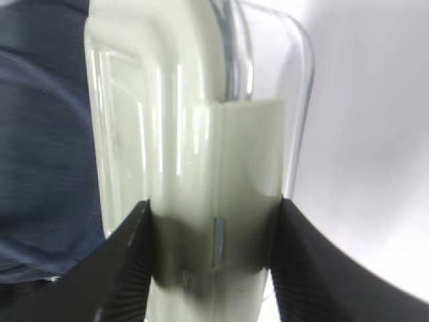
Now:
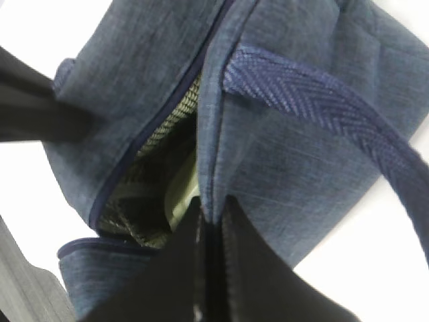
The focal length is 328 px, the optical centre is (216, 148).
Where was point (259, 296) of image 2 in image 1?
on the gripper
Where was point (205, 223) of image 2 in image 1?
on the gripper
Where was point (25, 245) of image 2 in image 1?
out of view
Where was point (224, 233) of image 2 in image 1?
on the gripper
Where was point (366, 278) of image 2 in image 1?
out of view
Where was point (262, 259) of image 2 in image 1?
on the gripper
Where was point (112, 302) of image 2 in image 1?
on the gripper
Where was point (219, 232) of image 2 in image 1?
on the gripper
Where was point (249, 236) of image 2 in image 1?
on the gripper
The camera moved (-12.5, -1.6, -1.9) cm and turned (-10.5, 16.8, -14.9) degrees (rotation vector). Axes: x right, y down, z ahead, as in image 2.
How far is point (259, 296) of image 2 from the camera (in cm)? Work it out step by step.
Same point in image 1: it moves with the camera, so can't triangulate
Estimated depth ~ 6.3 cm
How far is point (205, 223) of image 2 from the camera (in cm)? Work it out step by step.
Same point in image 1: it moves with the camera, so can't triangulate
Estimated depth ~ 9.7 cm
